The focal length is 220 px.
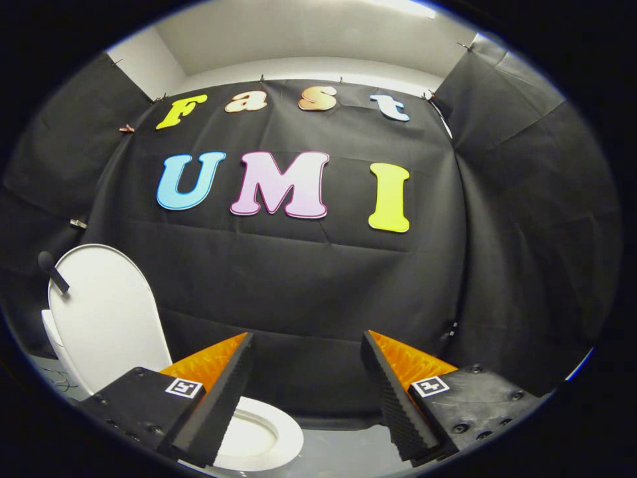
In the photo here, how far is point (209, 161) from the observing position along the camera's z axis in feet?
2.73

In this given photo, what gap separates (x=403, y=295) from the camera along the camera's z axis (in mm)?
705

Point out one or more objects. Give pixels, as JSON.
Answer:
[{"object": "white seat ring", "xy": [279, 434]}, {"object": "small black handle", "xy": [52, 271]}, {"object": "white toilet lid", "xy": [103, 318]}, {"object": "pale grey floor", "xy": [346, 451]}, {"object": "small metal fitting", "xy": [77, 224]}]

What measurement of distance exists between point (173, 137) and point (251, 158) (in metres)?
0.59

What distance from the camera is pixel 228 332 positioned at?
0.66 metres

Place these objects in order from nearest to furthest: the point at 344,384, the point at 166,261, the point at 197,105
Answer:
the point at 344,384, the point at 166,261, the point at 197,105

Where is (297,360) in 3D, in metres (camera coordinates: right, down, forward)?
(-0.069, 0.480, 0.643)

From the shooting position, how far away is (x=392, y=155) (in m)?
0.83

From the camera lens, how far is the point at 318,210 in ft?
2.54

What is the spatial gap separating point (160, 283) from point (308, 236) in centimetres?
64.4

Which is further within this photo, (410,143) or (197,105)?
(197,105)

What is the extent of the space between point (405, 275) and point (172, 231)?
3.047 ft

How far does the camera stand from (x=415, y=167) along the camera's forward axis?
0.82m

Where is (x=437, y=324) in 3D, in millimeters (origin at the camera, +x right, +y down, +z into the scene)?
(461, 370, 683)

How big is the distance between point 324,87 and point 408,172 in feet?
2.51

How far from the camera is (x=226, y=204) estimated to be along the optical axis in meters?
0.78

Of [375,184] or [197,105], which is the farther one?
[197,105]

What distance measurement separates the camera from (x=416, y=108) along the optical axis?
0.93 m
